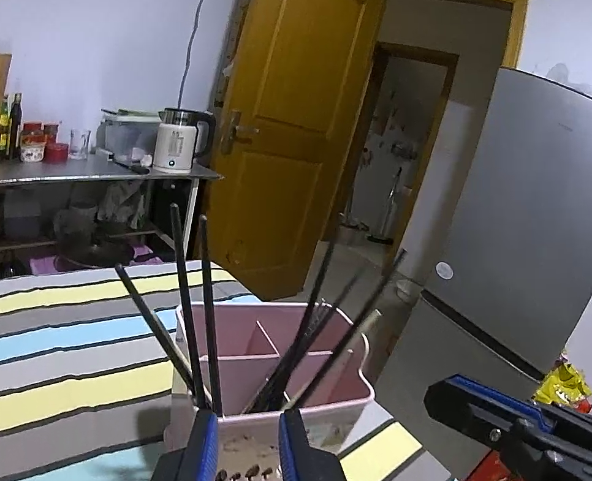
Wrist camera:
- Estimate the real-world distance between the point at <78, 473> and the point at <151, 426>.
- As the crow flies, the point at <78, 473> to the point at <151, 426> is 9 centimetres.
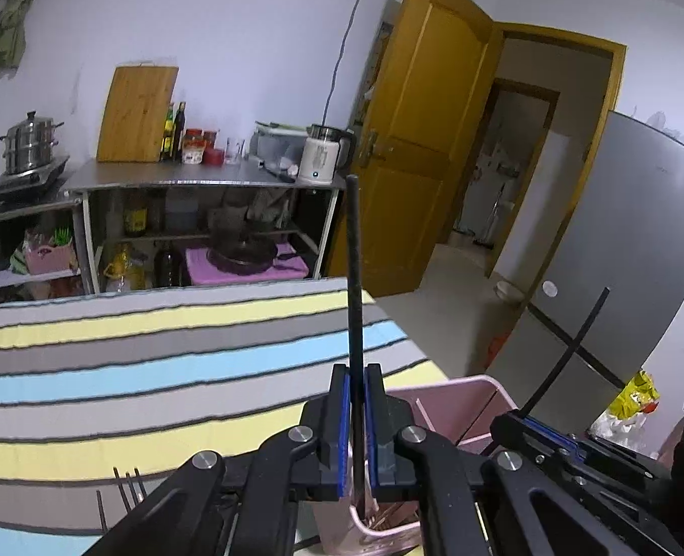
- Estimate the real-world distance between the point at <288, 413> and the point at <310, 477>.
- As the crow flies, the point at <288, 413> to the point at <310, 477> is 28 centimetres.
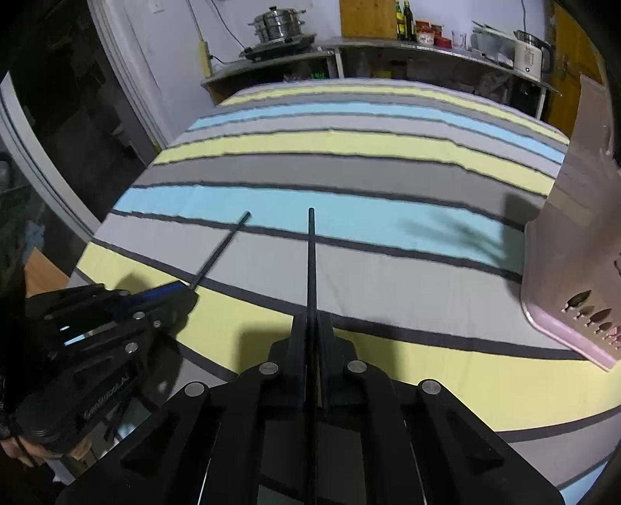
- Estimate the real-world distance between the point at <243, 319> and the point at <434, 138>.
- As the crow flies, the point at <243, 319> to the point at <434, 138> is 25 centimetres.
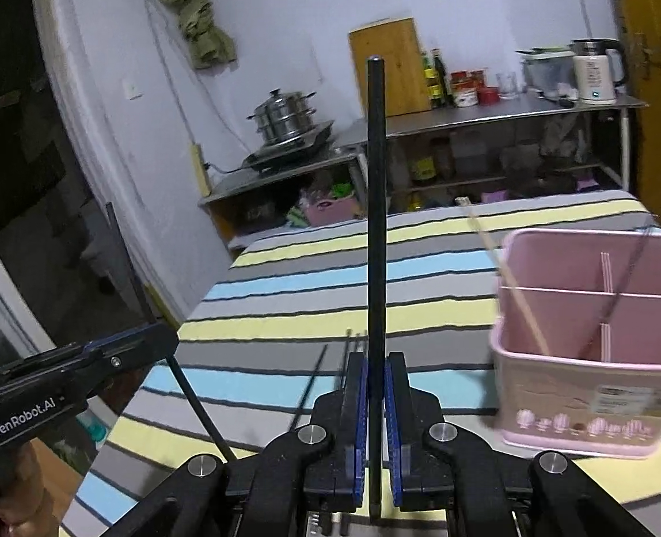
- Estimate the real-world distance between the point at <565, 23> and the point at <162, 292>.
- As the crow flies, the point at <565, 23> to the point at <162, 292> is 214 centimetres.
